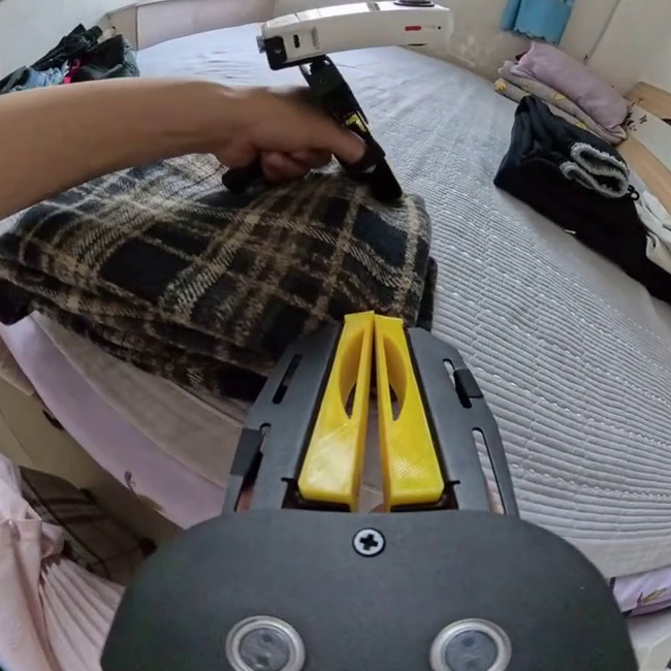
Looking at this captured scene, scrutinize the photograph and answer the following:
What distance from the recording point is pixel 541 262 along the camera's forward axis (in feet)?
0.954

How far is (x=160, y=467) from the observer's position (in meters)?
0.162

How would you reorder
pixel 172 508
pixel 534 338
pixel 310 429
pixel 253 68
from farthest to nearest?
pixel 253 68 > pixel 534 338 > pixel 172 508 > pixel 310 429

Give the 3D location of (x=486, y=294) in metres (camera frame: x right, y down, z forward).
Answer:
(0.145, -0.038, 0.250)

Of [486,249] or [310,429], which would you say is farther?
[486,249]

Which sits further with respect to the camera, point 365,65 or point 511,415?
point 365,65

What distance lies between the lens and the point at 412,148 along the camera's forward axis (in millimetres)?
377

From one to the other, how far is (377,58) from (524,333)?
118.7cm

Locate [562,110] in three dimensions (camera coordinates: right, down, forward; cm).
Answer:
(95.1, -96.8, 74.5)

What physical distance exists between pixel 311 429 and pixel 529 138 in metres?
0.533

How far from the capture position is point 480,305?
243mm

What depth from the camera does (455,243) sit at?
27.7 cm

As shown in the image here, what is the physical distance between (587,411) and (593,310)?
0.482ft

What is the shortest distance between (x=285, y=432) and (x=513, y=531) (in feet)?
0.192

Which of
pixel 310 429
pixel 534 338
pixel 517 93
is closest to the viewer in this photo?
pixel 310 429

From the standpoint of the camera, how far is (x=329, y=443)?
7.2cm

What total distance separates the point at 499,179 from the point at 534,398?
343mm

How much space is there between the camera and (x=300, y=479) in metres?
0.065

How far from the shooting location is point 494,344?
224 mm

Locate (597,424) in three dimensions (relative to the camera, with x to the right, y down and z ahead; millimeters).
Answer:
(246, 92, 196)

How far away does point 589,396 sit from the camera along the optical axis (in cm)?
21.0

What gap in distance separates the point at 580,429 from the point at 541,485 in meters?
0.073

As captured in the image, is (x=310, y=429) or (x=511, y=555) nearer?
(x=511, y=555)
